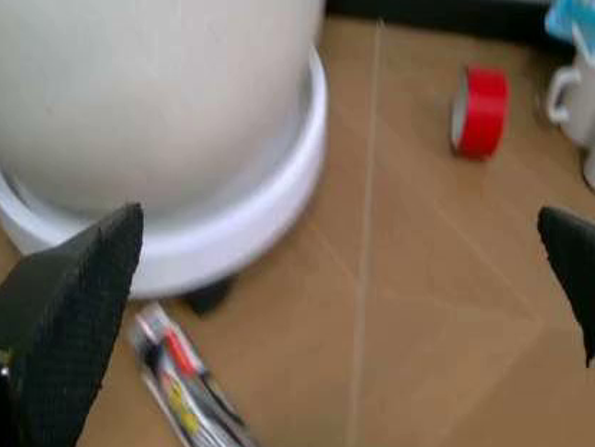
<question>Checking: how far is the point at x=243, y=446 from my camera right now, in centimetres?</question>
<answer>About 40 centimetres</answer>
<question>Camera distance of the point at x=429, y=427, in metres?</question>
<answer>About 0.45 metres</answer>
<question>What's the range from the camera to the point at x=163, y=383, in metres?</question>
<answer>About 0.42 metres</answer>
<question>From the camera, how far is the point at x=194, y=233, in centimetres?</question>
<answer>About 43 centimetres</answer>
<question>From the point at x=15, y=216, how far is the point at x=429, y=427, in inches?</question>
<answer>About 17 inches</answer>
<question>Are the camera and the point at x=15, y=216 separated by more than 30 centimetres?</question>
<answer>Yes</answer>
